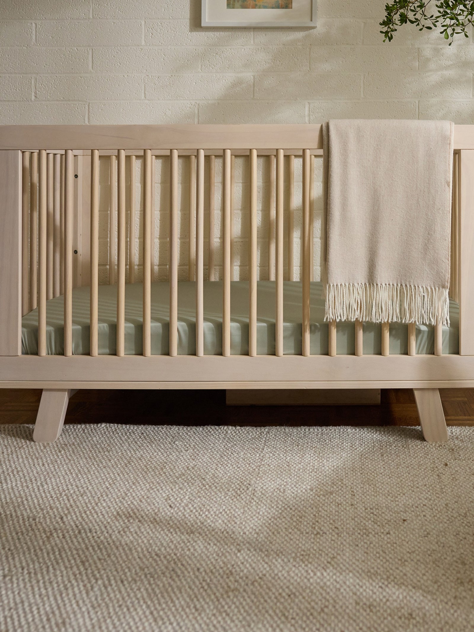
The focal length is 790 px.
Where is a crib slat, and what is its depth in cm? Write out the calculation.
Pixel: (173, 252)
Opposite edges: (173, 149), (173, 356)
Span in the image = 356 - 149 = 207 px
Physical span ~ 58.9 cm
Distance from the camera = focal length * physical span / span in the image = 790 * 58.9 / 207 = 224.8 cm
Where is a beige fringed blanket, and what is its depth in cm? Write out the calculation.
Pixel: (387, 220)
Opposite edges: (387, 122), (387, 321)
Span in the image = 321 - 122 = 199 px
Physical span ~ 54.8 cm
Distance from the camera = focal length * physical span / span in the image = 790 * 54.8 / 199 = 217.5 cm
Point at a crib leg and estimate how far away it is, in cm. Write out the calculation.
Pixel: (431, 414)
Opposite edges: (424, 388), (438, 442)
Span in the image = sqrt((438 - 424)**2 + (442 - 388)**2) = 56 px
Physical span ~ 16.0 cm
Distance from the camera = focal length * physical span / span in the image = 790 * 16.0 / 56 = 225.7 cm
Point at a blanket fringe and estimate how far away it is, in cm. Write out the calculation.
Pixel: (387, 303)
Opposite edges: (326, 301), (448, 306)
Span in the image = sqrt((448 - 326)**2 + (306 - 301)**2) = 122 px
Physical span ~ 34.1 cm
Distance from the camera = focal length * physical span / span in the image = 790 * 34.1 / 122 = 220.8 cm
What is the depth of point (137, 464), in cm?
217.0
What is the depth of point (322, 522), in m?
1.87
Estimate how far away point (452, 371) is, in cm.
229.3
